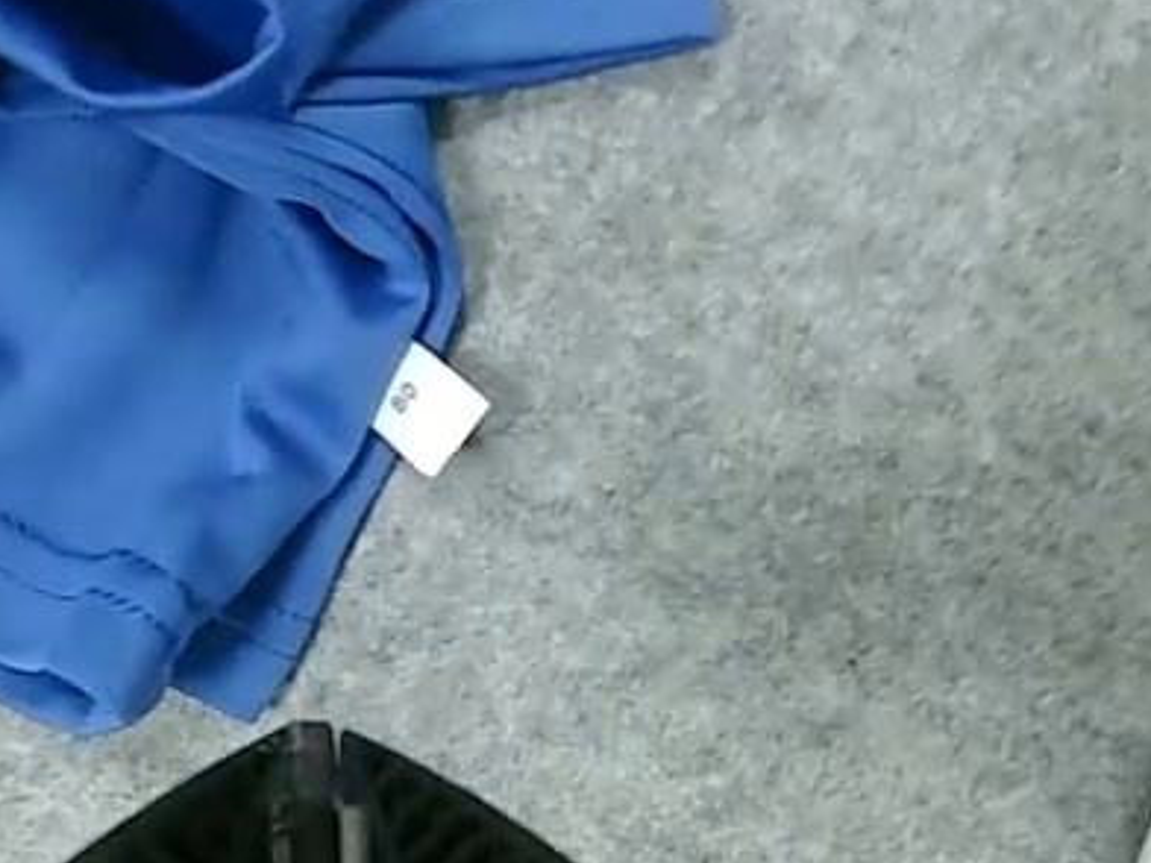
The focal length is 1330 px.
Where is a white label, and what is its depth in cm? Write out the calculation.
Location: (430, 412)
Opposite edges: (394, 447), (456, 373)
Size in the image = √((456 − 394)² + (447 − 373)²) = 97 px
Real size ≈ 1.4 cm
Depth = focal length × real size / size in the image = 1330 × 1.4 / 97 = 19.2 cm
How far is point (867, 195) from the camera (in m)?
0.191
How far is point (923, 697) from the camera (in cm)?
20.4
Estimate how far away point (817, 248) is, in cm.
19.3
